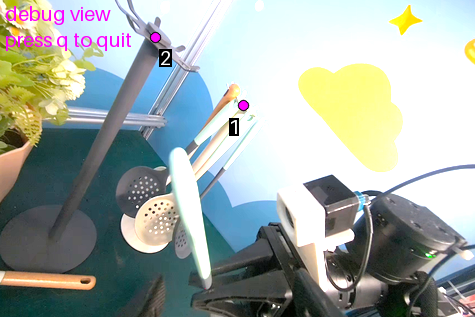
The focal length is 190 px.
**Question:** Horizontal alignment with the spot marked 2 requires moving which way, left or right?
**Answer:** From what I can see, left.

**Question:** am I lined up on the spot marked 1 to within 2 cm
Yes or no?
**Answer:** no

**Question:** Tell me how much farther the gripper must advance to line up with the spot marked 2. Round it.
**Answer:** Around 15 cm forward.

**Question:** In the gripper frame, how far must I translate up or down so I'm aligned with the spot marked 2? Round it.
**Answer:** 11 cm up.

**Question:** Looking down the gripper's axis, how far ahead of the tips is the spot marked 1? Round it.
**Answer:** The spot marked 1: 26 cm.

